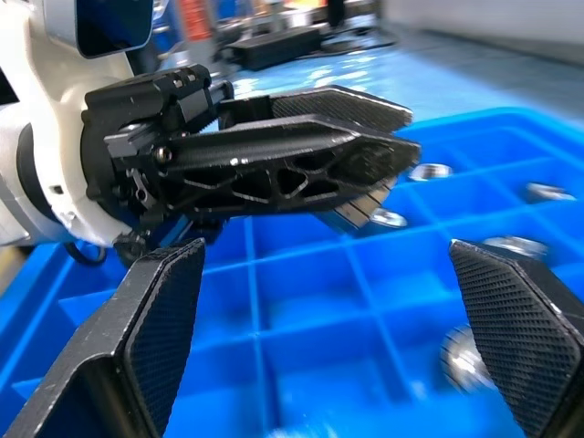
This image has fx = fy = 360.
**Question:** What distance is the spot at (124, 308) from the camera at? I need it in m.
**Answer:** Around 0.065 meters

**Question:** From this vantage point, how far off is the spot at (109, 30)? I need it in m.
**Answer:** Around 0.117 meters

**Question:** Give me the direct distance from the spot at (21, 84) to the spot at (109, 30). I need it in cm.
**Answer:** Around 3.3 centimeters

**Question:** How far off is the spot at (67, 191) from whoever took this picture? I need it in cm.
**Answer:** Around 10.8 centimeters

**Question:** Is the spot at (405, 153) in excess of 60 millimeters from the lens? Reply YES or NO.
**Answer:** YES

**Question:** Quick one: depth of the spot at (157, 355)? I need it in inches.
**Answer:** Around 2.7 inches

